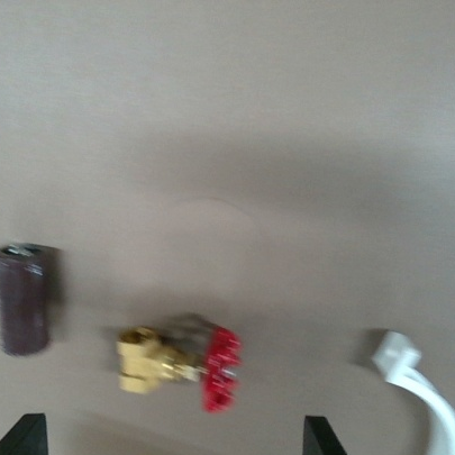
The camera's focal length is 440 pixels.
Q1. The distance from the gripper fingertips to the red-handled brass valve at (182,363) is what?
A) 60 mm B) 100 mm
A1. B

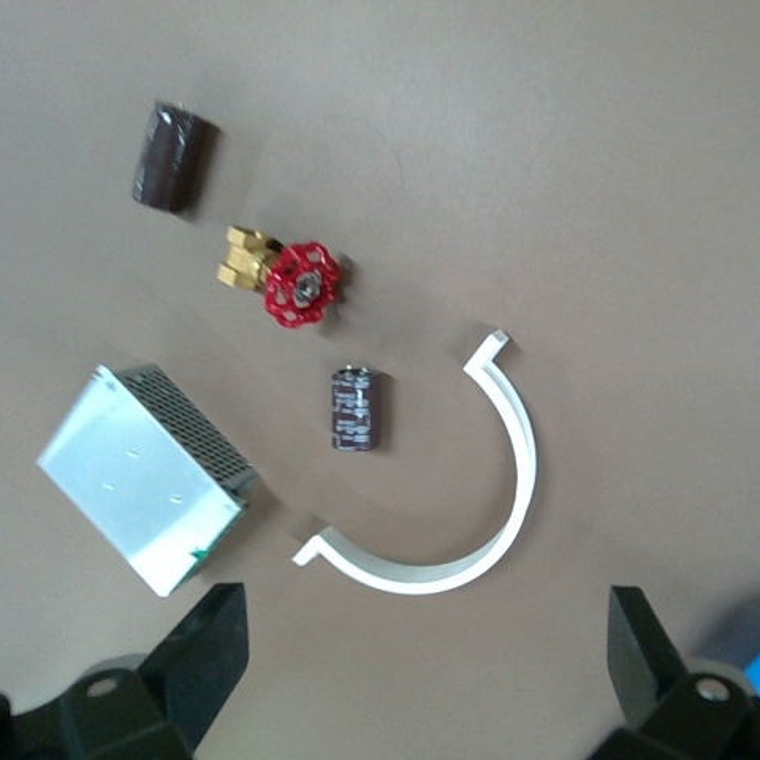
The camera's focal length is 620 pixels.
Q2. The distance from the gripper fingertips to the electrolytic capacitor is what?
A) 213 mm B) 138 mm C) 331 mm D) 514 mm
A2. A

